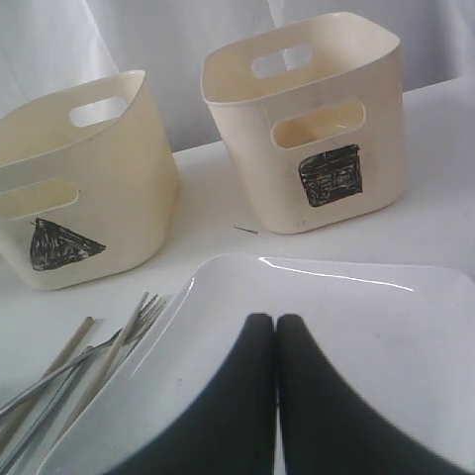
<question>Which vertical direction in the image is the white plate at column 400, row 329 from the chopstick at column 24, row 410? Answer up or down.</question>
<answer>up</answer>
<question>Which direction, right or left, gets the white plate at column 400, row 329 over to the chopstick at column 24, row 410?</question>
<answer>left</answer>
